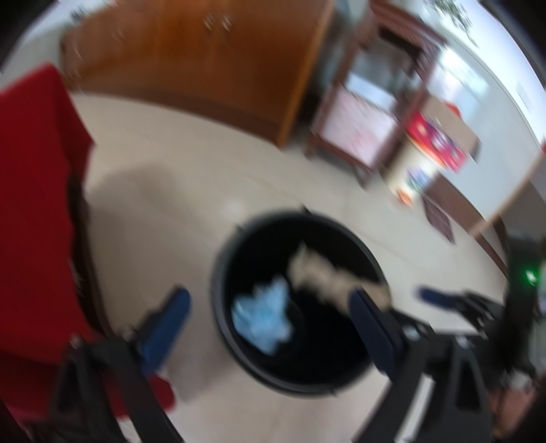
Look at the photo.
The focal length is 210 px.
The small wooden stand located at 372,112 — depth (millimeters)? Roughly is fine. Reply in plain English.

The small wooden stand located at 372,112 sits about 619 mm away.

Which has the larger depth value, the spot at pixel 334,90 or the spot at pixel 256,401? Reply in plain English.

My answer is the spot at pixel 334,90.

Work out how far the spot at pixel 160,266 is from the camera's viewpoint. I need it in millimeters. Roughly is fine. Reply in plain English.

Around 443 mm.

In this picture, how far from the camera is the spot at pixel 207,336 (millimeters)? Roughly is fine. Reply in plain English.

It's 384 mm away.

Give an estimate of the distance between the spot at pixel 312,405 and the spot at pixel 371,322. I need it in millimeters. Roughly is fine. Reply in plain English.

Somewhere around 415 mm.

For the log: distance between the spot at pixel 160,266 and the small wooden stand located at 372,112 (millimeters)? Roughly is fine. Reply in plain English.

Roughly 860 mm.

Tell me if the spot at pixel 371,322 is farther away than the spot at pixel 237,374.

No

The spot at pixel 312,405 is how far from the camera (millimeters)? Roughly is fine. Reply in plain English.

That's 336 mm.

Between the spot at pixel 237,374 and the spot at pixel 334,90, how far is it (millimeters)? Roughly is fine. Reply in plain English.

Roughly 901 mm.

